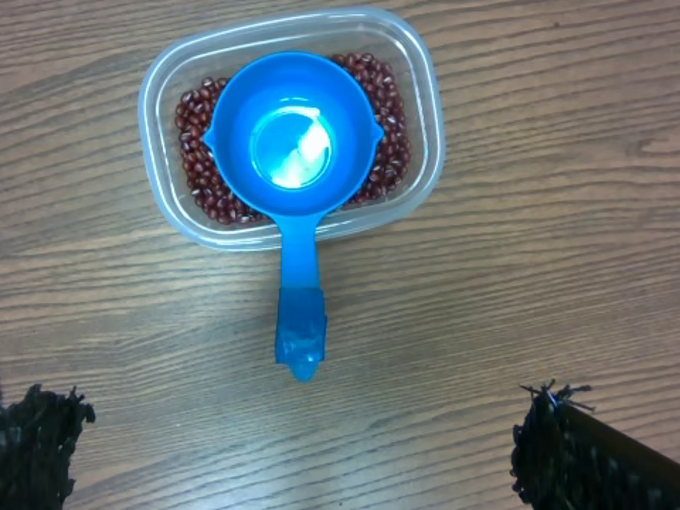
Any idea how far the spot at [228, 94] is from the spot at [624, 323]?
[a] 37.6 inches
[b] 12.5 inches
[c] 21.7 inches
[b]
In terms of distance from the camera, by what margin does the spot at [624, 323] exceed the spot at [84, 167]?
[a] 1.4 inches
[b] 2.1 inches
[b]
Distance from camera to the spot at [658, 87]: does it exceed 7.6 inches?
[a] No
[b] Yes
[b]
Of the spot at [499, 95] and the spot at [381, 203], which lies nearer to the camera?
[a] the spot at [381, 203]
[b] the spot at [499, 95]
[a]
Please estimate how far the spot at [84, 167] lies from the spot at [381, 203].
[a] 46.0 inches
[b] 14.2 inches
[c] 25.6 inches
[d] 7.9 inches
[d]
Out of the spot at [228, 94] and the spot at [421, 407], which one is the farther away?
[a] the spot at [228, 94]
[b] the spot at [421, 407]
[b]
